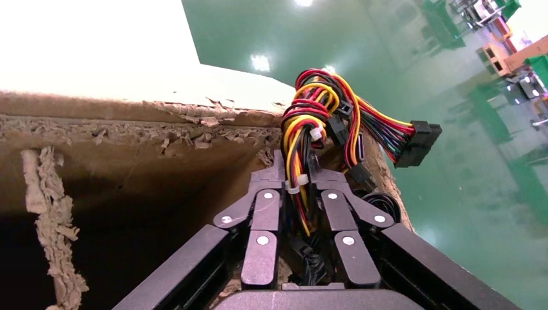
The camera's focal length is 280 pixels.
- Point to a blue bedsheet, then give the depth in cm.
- No blue bedsheet in view, so I can't say.
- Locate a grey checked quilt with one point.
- There isn't a grey checked quilt in this view.
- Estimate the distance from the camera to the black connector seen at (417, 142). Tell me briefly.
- Close to 17.8 cm.
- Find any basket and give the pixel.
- I can't find the basket in this picture.
